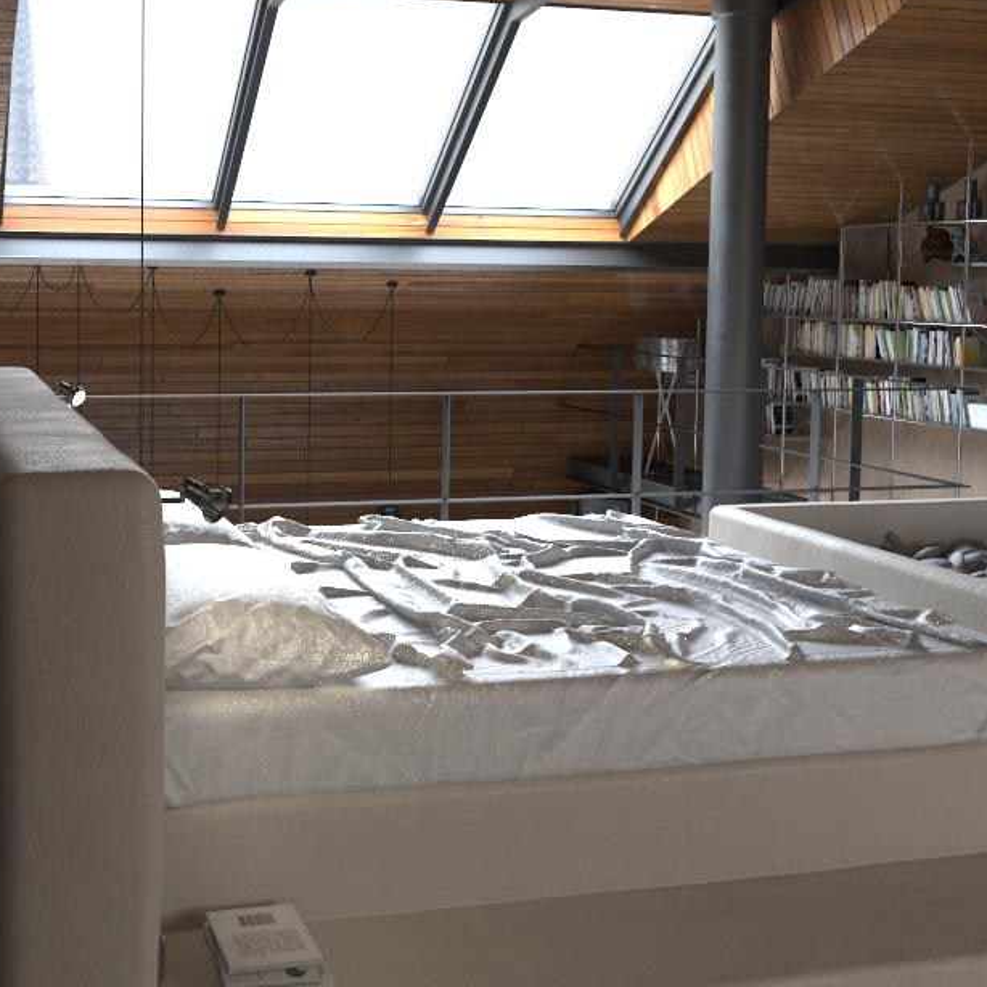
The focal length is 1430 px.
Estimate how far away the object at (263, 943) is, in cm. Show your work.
Opposite edges: (212, 946), (311, 936)
Actual span ≈ 17.3 cm
Span in the image = √((311 - 212)² + (946 - 936)²) = 100 px
Distance = focal length × actual span / span in the image = 1430 × 17.3 / 100 = 247.4 cm
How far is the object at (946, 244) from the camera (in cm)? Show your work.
Opposite edges: (920, 251), (978, 251)
Actual span ≈ 34.3 cm
Span in the image = 978 - 920 = 58 px
Distance = focal length × actual span / span in the image = 1430 × 34.3 / 58 = 845.7 cm
